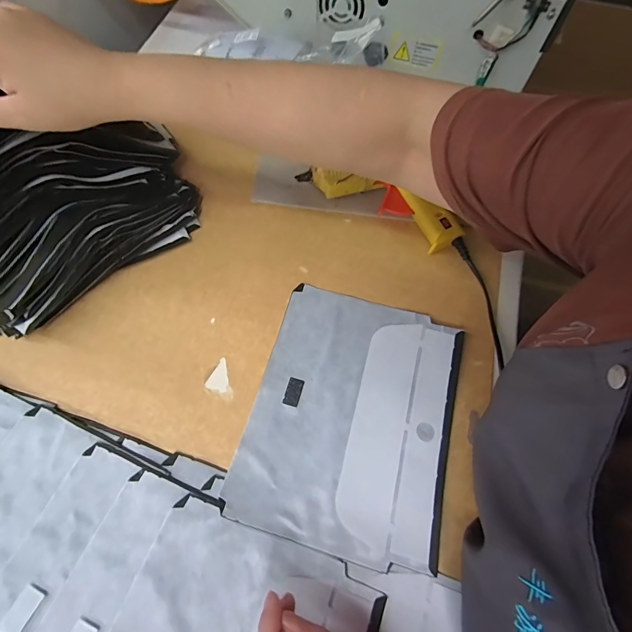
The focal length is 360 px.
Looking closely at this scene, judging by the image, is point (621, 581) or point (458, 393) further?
point (458, 393)

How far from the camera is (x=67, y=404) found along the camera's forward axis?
0.366 metres

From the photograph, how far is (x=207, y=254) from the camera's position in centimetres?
44.2

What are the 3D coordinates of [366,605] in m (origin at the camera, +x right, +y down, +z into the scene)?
(0.042, 0.242, 0.298)

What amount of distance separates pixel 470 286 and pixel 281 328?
0.756ft

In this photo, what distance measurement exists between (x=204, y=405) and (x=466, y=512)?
27.4cm

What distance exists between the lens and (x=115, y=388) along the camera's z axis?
0.372m

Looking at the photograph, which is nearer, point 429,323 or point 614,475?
point 614,475

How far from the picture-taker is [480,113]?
240mm

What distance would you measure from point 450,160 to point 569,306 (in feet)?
0.436

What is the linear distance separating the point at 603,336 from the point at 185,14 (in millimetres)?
951

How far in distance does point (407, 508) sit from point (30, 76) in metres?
0.446

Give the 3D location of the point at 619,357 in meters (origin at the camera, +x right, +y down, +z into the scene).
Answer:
(0.183, 0.025, 0.215)

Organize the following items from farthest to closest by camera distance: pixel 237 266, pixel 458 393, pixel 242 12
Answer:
pixel 242 12
pixel 237 266
pixel 458 393

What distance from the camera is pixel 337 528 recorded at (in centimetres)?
32.1

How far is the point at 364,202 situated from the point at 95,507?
1.437 ft

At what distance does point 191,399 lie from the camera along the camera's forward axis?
1.210ft

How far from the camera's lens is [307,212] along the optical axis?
466 millimetres

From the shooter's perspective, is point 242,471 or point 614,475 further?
point 242,471

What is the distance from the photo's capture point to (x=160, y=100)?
0.262m

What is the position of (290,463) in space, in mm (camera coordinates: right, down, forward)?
(-24, 143, 345)

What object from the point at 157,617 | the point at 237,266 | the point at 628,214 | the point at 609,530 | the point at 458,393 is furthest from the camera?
the point at 237,266

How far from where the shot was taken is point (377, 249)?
0.451 meters
